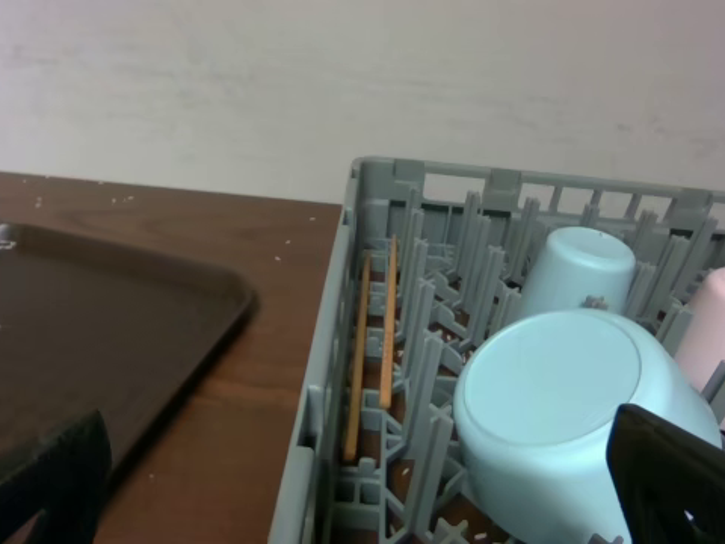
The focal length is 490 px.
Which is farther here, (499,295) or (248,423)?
(499,295)

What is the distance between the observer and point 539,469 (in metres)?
0.197

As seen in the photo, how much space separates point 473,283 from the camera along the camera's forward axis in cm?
42.6

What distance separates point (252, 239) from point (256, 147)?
0.444 feet

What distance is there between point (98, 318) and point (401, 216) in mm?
290

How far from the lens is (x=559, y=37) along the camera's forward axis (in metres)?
0.520

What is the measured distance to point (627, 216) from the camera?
49.2 centimetres

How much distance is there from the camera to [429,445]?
0.778 feet

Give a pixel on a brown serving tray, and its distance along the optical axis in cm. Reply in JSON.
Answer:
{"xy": [18, 348], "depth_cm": 34.7}

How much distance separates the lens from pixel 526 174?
475mm

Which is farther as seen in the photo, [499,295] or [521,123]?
[521,123]

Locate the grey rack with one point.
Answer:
(351, 272)

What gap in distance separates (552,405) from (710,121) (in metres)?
0.514

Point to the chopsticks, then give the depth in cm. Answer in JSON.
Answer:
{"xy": [387, 348], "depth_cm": 35.5}

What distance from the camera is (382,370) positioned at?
33.4 cm

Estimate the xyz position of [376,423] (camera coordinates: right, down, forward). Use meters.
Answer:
(0.009, 0.092, 0.296)

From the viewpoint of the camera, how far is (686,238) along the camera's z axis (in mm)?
494

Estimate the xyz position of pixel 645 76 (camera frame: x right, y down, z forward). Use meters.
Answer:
(0.310, -0.215, 0.534)

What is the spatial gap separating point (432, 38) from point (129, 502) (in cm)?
50.3

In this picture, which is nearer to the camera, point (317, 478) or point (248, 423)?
point (317, 478)
